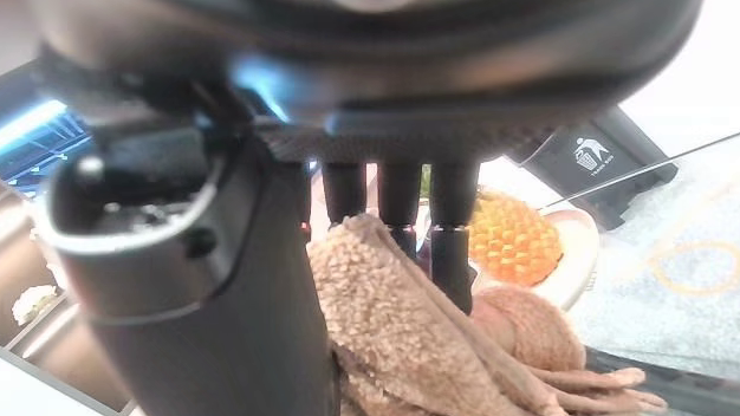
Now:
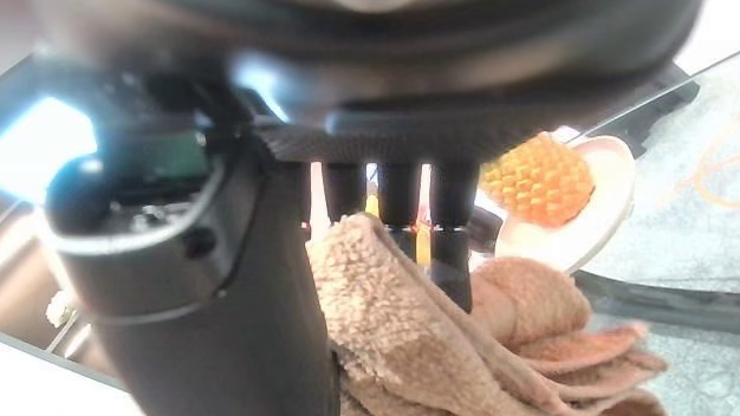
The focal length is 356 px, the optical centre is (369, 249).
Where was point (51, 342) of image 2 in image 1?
[11, 340]
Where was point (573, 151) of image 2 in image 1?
[545, 219]
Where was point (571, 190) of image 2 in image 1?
[539, 255]
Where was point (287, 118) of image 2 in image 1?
on the gripper
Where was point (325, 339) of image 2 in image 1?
on the gripper
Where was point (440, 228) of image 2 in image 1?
on the gripper
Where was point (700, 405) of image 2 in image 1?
out of view
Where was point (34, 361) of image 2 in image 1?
out of view
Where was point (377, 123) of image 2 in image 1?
on the gripper
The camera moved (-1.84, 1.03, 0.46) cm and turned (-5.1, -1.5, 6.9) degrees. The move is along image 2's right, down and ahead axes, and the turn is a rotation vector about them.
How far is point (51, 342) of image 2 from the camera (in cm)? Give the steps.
In image 1: (11, 340)
Lens distortion: small
Corrected for the turn = (11, 340) rotated by (5.1, 1.5, -6.9) degrees = (48, 345)
Parallax in x = 48 - 51 = -3 px, too small to triangulate
Depth by eye ~ 109.7 cm
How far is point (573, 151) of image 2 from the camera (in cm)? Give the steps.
In image 1: (545, 219)
Lens distortion: small
Corrected for the turn = (545, 219) rotated by (5.1, 1.5, -6.9) degrees = (552, 164)
Parallax in x = 552 - 573 = -21 px
Pixels from centre = 552 - 369 = 183 px
Depth = (focal length * move right - pixels from centre * move ahead) / parallax = (356 * (-1.84) - 183 * 0.46) / (-21) = (-655.04 - 84.18) / (-21) = -739.22 / (-21) = 35.2 cm
